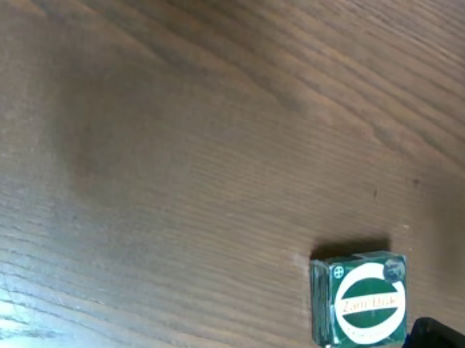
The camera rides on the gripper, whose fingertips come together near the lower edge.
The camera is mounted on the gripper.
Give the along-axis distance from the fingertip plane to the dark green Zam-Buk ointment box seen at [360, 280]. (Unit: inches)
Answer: Looks like 6.4 inches.
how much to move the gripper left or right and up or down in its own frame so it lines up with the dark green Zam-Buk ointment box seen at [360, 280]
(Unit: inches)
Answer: Go 4.4 inches to the right and 4.3 inches down.
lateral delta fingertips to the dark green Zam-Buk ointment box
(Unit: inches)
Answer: Best guess: 4.4 inches to the right.
